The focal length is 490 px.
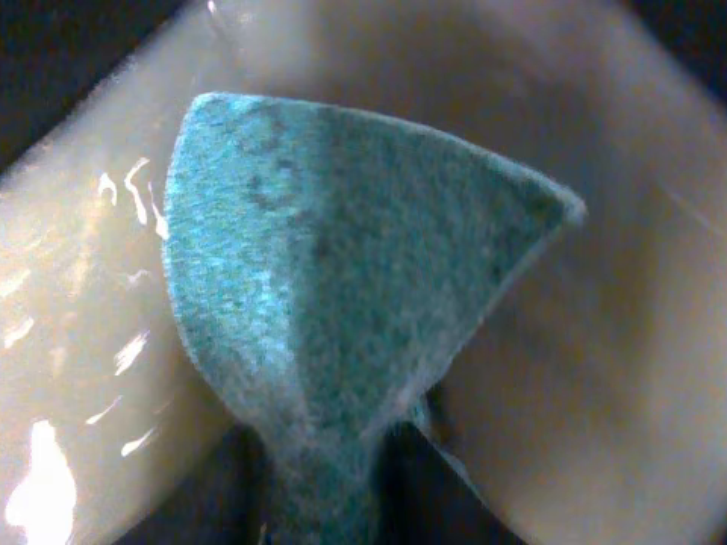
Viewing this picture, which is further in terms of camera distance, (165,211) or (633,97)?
(633,97)

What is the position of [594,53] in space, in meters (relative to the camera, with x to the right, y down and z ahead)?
(0.053, -0.051, 0.118)

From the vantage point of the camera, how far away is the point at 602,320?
119 millimetres

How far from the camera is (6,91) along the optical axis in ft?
0.251

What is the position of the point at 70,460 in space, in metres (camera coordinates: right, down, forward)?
(-0.058, 0.037, 0.091)

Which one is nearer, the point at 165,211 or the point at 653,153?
the point at 165,211

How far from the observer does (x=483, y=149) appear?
111mm

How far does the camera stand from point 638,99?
12.0cm

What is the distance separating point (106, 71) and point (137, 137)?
0.52 inches

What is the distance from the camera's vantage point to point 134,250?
0.095 meters

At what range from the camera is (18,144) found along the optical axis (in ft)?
0.283

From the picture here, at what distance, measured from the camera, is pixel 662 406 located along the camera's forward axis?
0.122 meters

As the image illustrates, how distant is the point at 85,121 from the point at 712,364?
0.497 ft

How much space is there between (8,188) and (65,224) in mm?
13

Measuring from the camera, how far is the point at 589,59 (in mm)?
118

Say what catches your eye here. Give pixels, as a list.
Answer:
- teal cloth (335,273)

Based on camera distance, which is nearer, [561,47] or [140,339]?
[140,339]

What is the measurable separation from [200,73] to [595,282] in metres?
0.099
